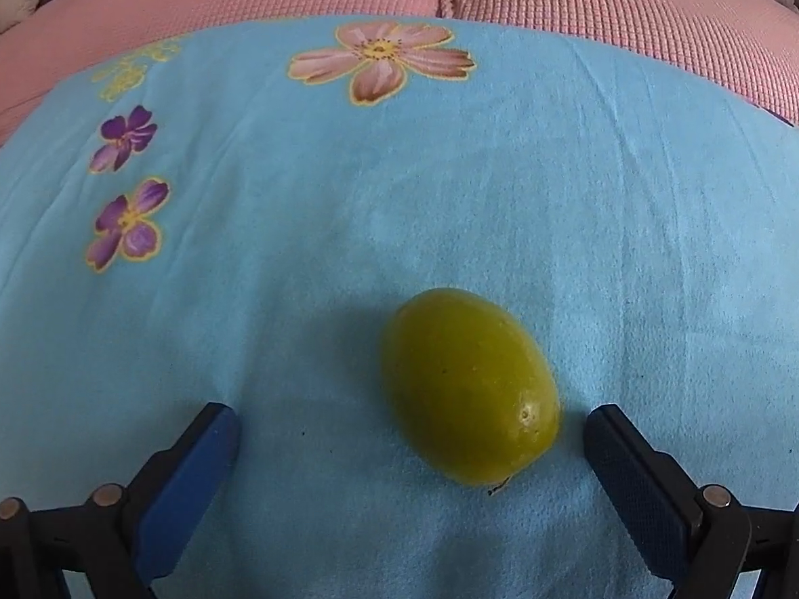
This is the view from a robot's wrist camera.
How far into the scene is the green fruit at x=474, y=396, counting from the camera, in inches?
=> 3.3 inches
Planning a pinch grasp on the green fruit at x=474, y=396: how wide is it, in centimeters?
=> 3.7 centimeters
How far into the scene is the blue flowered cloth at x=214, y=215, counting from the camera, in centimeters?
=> 13.8 centimeters
